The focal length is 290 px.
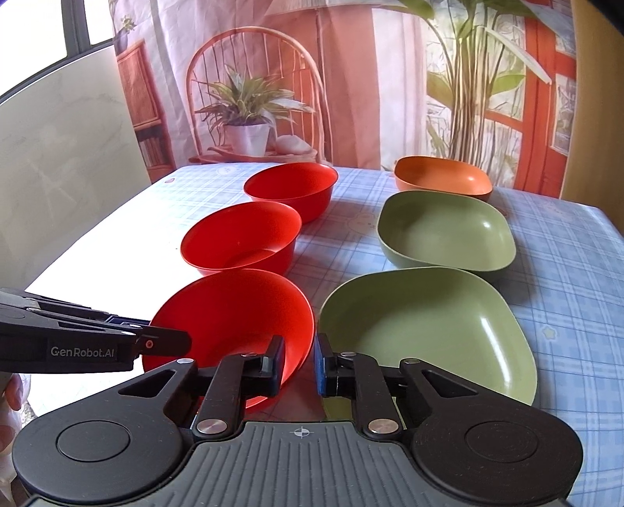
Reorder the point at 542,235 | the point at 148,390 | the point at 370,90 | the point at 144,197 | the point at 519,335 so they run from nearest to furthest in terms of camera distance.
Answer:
the point at 148,390 → the point at 519,335 → the point at 542,235 → the point at 370,90 → the point at 144,197

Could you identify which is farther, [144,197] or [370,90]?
[144,197]

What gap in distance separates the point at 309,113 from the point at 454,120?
1.006 ft

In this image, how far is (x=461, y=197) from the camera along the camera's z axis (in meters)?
0.311

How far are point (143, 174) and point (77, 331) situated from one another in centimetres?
110.6

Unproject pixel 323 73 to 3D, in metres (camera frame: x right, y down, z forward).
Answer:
(0.048, -0.404, 0.491)

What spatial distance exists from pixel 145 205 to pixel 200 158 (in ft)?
1.234

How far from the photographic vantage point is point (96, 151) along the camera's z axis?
878mm

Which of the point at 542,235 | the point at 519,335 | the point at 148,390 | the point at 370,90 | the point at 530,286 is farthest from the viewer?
the point at 370,90

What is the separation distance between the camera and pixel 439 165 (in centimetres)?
42.4

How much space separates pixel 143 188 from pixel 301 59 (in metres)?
0.854

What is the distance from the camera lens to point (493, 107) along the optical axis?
0.376 meters

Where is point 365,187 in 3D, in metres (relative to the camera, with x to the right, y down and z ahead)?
(0.101, -0.130, 0.425)

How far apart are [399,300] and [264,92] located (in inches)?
22.71

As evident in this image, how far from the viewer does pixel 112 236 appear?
16.72 inches

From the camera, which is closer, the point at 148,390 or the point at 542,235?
the point at 148,390

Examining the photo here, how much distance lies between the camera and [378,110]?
0.503 m

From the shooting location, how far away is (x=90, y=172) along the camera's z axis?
0.895 metres

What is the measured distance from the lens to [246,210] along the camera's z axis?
0.311m

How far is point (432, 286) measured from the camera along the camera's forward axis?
0.737 feet

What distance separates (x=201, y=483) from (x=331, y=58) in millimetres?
629

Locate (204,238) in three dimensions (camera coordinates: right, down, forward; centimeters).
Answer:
(-9.9, -3.5, 29.4)

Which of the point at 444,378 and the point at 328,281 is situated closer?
the point at 444,378
